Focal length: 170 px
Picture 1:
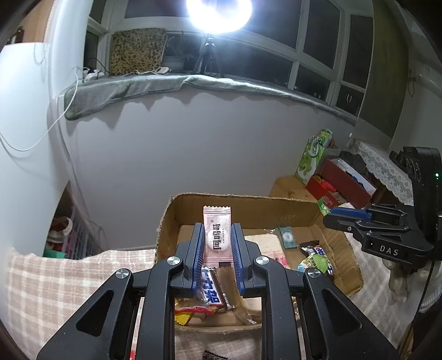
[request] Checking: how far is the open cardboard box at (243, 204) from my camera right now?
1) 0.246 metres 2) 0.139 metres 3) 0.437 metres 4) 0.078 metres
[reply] 1) 0.246 metres
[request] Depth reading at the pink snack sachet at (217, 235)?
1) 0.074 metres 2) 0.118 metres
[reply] 2) 0.118 metres
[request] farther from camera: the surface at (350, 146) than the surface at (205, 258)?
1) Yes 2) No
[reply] 1) Yes
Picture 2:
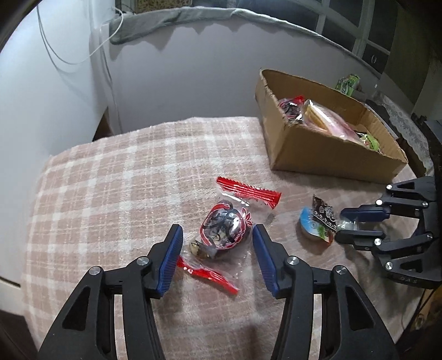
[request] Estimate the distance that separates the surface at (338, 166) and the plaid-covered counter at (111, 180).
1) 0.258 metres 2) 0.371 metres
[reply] 1) 0.258 metres
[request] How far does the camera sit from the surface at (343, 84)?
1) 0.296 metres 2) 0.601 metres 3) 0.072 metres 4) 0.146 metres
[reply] 2) 0.601 metres
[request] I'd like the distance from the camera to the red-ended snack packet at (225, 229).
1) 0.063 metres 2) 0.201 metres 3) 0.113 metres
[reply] 3) 0.113 metres
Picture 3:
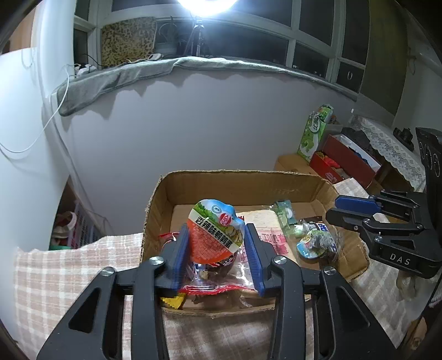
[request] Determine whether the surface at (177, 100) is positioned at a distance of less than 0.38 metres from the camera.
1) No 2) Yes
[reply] 1) No
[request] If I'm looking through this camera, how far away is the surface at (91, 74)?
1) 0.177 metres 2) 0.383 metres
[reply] 2) 0.383 metres
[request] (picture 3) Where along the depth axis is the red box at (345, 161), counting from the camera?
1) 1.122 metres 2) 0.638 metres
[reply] 2) 0.638 metres
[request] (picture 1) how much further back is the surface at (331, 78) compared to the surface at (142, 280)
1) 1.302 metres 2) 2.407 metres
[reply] 1) 1.302 metres
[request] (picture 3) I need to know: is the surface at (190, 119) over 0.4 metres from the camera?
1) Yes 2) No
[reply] 1) Yes
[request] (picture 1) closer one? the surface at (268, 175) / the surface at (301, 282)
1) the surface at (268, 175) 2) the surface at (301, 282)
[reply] 2) the surface at (301, 282)
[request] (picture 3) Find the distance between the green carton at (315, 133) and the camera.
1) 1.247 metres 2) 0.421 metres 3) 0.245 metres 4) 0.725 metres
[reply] 4) 0.725 metres
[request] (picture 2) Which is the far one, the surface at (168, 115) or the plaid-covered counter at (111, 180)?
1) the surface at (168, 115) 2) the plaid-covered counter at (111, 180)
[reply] 1) the surface at (168, 115)
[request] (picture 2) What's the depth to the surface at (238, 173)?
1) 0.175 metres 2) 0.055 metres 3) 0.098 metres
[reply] 1) 0.175 metres
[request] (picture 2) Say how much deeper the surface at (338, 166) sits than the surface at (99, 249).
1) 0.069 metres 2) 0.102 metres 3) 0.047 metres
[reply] 3) 0.047 metres
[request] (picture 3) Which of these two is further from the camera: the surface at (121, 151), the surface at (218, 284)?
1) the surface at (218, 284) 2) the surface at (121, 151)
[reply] 2) the surface at (121, 151)
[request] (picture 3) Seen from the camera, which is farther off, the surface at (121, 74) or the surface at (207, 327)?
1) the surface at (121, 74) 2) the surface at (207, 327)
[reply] 1) the surface at (121, 74)
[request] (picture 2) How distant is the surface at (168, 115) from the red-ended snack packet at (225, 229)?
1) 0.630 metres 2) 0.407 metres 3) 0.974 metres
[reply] 1) 0.630 metres
